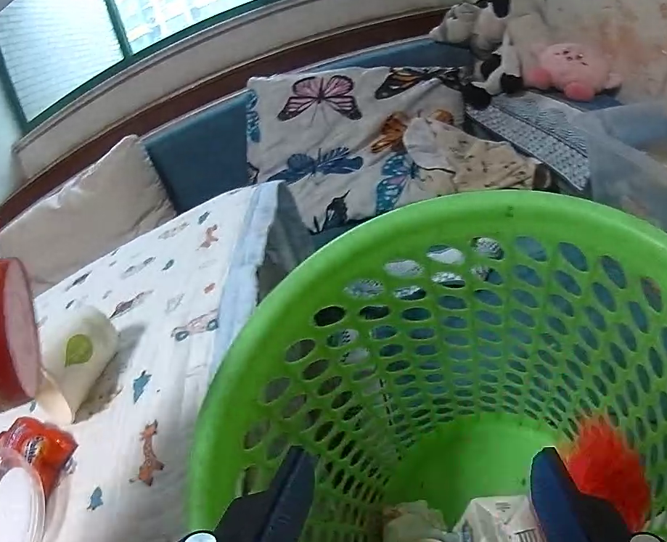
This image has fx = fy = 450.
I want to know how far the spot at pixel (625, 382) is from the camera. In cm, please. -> 23.0
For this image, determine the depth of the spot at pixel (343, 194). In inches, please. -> 42.6
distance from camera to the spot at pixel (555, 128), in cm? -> 84.3
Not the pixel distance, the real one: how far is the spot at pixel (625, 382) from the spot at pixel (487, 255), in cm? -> 12.5
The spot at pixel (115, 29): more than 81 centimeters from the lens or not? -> yes
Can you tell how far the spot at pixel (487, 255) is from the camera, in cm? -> 23.3
